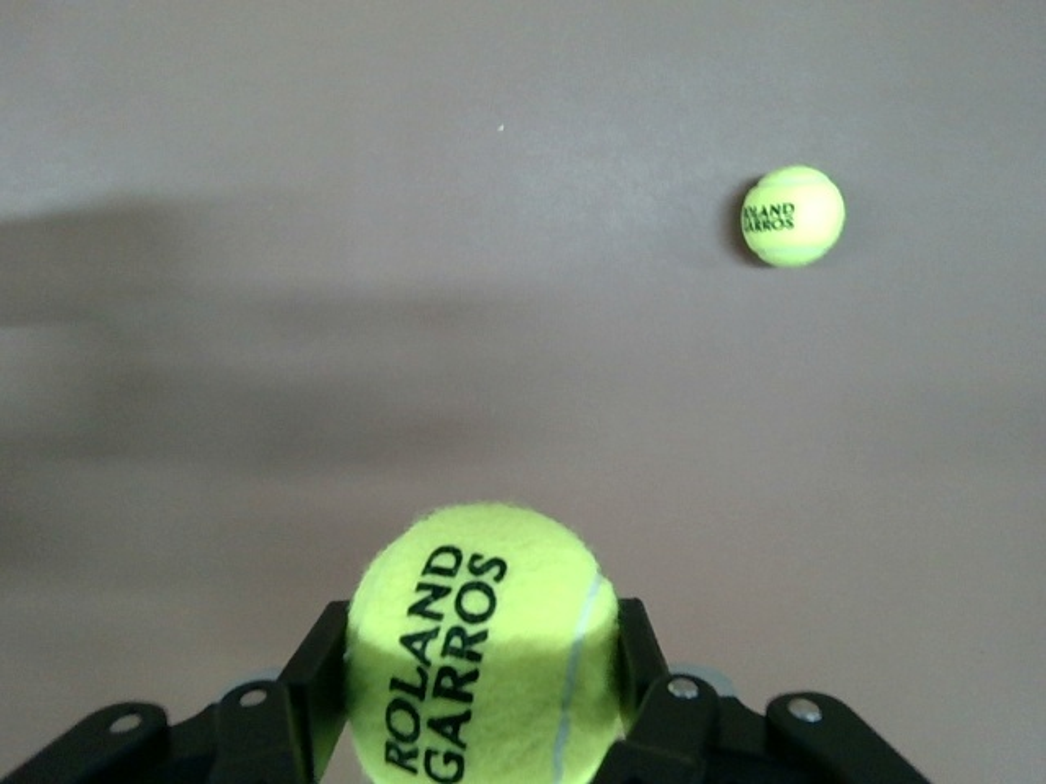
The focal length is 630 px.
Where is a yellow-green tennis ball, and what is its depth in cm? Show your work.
Position in the image: (793, 213)
Endpoints: (758, 182), (826, 251)
Size in the image = sqrt((826 - 758)^2 + (251 - 182)^2) = 97 px
Actual size ≈ 6.7 cm
Distance from the camera = focal length * actual size / size in the image = 630 * 6.7 / 97 = 43.5 cm
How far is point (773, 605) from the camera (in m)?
0.56
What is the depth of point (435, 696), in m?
0.12
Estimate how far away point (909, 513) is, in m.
0.54
